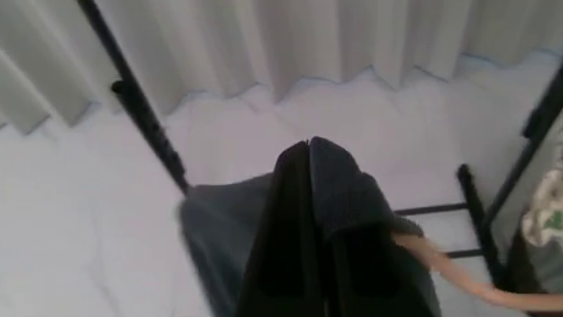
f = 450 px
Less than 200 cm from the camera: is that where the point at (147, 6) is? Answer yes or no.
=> yes
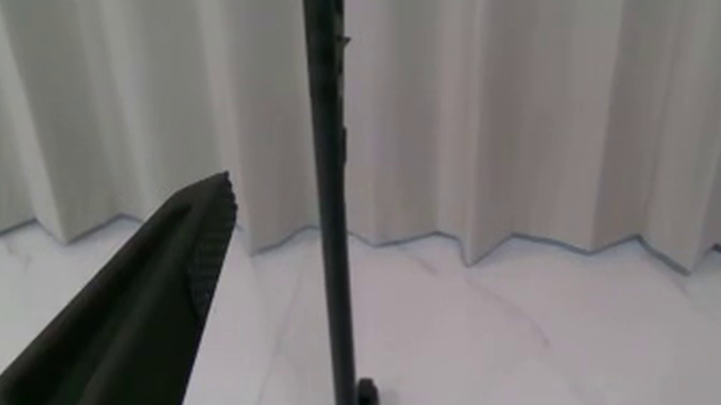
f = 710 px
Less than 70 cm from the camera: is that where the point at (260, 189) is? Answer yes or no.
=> no
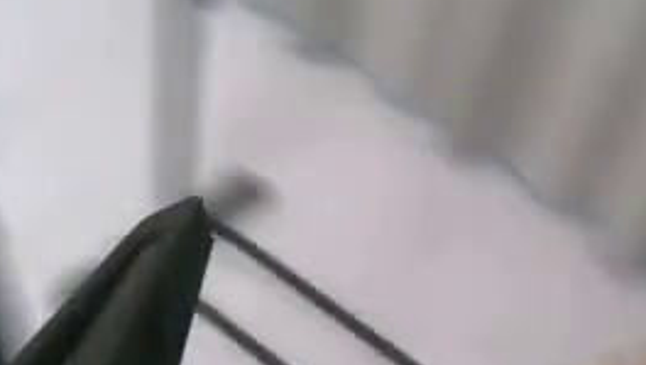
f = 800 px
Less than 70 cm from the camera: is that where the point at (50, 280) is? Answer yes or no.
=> no
